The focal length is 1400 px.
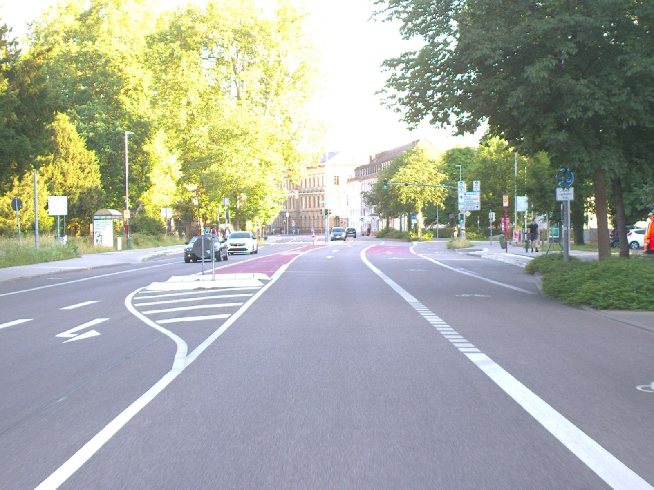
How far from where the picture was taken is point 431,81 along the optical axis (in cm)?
3031

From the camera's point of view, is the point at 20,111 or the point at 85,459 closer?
the point at 85,459

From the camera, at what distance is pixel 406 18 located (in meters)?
31.3

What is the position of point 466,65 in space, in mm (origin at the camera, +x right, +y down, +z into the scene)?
(3235, -4138, 32367)

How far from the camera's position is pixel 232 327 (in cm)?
2061

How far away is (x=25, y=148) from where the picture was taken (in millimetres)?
43885

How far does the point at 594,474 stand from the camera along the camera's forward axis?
340 inches

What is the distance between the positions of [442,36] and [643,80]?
440 cm

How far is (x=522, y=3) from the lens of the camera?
98.3ft

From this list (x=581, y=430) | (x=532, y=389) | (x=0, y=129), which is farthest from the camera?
(x=0, y=129)

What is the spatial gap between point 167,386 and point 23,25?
116ft

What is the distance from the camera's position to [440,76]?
30.4 m

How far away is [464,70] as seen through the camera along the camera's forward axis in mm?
33372

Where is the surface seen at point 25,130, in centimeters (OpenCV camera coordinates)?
(-921, -350, 4293)

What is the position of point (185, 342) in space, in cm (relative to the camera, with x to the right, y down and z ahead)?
(-184, 126, 1819)

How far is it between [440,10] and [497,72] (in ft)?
6.22

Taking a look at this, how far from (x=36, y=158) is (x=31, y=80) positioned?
2.73 metres

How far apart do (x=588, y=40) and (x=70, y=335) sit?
640 inches

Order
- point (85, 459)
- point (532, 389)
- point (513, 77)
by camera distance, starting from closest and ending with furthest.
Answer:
point (85, 459)
point (532, 389)
point (513, 77)

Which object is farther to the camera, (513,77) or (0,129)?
(0,129)

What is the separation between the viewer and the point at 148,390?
42.1 ft

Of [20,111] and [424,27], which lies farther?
[20,111]

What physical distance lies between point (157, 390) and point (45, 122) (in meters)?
35.6
